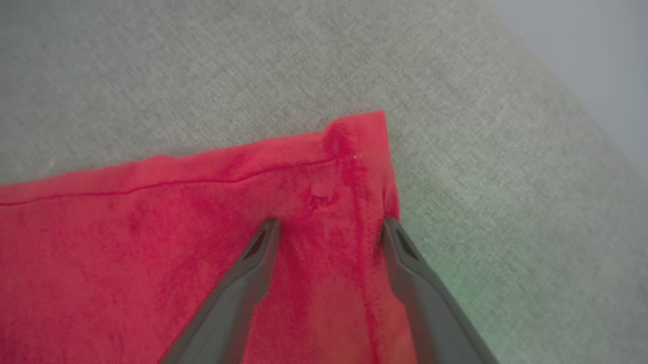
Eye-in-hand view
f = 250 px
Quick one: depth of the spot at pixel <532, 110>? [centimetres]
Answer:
That's 11.5 centimetres.
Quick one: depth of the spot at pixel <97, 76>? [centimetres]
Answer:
That's 11.1 centimetres.
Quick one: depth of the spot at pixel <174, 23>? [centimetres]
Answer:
That's 11.4 centimetres.
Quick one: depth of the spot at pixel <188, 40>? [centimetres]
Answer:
That's 11.4 centimetres.
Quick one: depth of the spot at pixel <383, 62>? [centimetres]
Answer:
That's 11.4 centimetres.
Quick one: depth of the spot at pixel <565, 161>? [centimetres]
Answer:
That's 11.3 centimetres.
